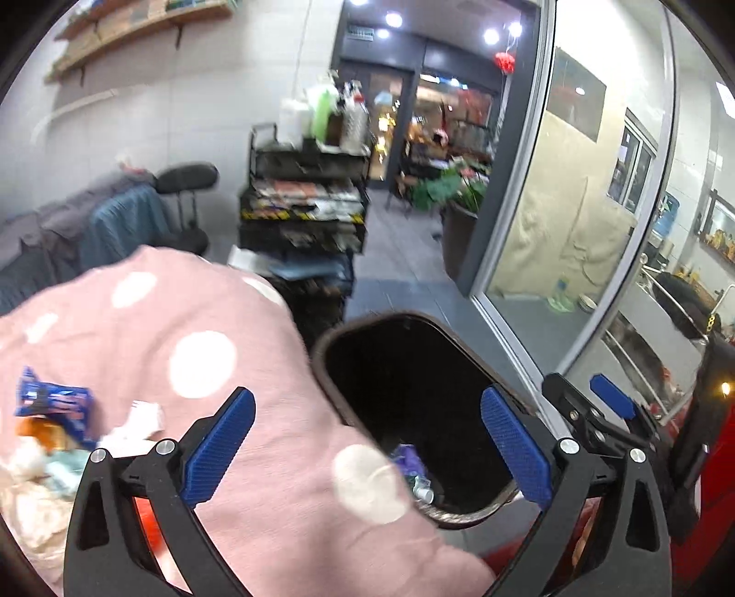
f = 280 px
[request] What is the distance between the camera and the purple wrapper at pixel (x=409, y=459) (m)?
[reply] The camera is 0.47 meters from the purple wrapper at pixel (x=409, y=459).
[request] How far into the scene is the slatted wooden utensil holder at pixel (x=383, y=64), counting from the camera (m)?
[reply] I can't find the slatted wooden utensil holder in this picture.
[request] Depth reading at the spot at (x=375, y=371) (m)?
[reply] About 0.48 meters from the camera.
